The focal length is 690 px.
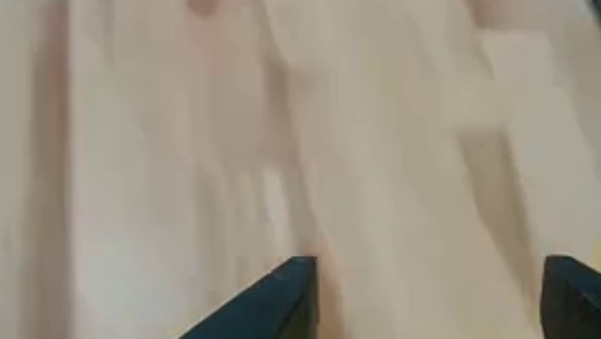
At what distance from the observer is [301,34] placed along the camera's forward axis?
36.6cm

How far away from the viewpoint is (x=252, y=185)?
1.021 ft

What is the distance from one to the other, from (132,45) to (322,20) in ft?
0.332

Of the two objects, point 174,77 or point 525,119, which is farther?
point 525,119

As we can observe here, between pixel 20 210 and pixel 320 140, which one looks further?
pixel 320 140

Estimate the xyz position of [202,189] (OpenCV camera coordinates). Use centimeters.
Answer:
(-4.2, 0.9, 30.5)

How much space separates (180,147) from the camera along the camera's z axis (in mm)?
315

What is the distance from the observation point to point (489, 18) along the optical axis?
1.326 feet

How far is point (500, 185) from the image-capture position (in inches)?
13.29

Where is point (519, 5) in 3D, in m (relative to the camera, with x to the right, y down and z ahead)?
(0.137, -0.103, 0.416)

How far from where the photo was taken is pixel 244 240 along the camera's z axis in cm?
29.6

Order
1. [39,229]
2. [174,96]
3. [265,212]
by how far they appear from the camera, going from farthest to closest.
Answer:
1. [174,96]
2. [265,212]
3. [39,229]

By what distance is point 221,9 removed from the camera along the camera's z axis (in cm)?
36.4

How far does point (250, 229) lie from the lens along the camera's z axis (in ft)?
0.981

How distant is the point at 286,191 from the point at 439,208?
7.3 centimetres

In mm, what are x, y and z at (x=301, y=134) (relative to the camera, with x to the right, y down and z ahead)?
(1, -17, 331)

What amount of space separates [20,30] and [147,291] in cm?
14.3

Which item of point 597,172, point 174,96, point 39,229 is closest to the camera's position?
point 39,229

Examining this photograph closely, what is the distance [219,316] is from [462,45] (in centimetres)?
33.3

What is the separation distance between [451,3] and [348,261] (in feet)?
0.618

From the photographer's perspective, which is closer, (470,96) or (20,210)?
(20,210)

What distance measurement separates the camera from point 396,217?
1.037 ft

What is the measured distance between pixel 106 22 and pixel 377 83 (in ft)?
0.450
